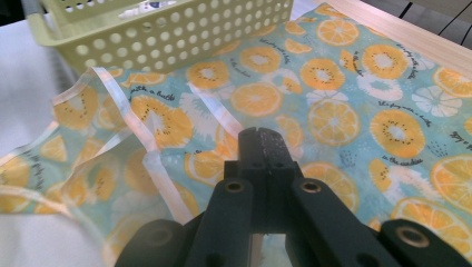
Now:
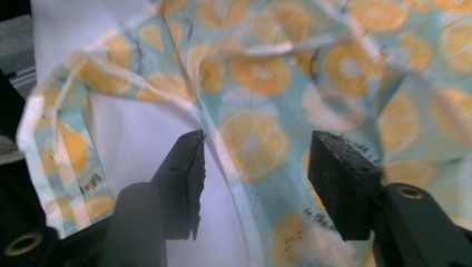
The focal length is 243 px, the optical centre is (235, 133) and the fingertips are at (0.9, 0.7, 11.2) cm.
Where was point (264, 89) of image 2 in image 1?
[154, 190]
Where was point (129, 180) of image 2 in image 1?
out of view
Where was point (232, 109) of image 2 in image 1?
[122, 215]
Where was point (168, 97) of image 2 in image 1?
[65, 209]
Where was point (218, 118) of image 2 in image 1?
[111, 225]
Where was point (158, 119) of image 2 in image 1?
[57, 232]
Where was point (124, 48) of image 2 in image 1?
[20, 167]
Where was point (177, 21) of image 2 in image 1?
[83, 125]
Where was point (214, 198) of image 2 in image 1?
out of view
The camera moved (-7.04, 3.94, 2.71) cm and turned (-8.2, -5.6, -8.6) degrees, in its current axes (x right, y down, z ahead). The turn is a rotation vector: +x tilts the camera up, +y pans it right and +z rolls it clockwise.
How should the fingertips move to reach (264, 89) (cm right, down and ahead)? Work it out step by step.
Same point in image 1: (154, 190)
Lens distortion: small
With the camera's turn undone = (154, 190) rotated by (8.2, 5.6, 8.6) degrees = (176, 143)
Parallax in x = 176 - 264 = -88 px
Pixels from centre = 176 - 235 = -59 px
Depth = (focal length × move right - pixels from centre × move ahead) / parallax = (243 × (-7.04) - (-59) × 2.71) / (-88) = (-1710.72 - (-159.89)) / (-88) = -1550.83 / (-88) = 17.6 cm
Right of the camera = (x - centre x) × depth / focal length = (264 - 235) × 17.6 / 243 = 2.1 cm
Down from the camera = (y - centre y) × depth / focal length = (89 - 133) × 17.6 / 243 = -3.2 cm
Offset = (right, down, depth) - fingertips = (2.1, -3.2, 17.6) - (0.9, 0.7, 11.2) = (1.2, -3.9, 6.4) cm
Would the fingertips close on that exact spot? no
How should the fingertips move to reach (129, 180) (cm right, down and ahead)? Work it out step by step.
Same point in image 1: out of view, so can't triangulate
Depth by eye ≈ 16.1 cm
Right of the camera = (x - centre x) × depth / focal length = (129 - 235) × 16.1 / 243 = -7.0 cm
Down from the camera = (y - centre y) × depth / focal length = (180 - 133) × 16.1 / 243 = 3.1 cm
Offset = (right, down, depth) - fingertips = (-7.0, 3.1, 16.1) - (0.9, 0.7, 11.2) = (-7.9, 2.4, 4.9) cm
Would the fingertips close on that exact spot? no
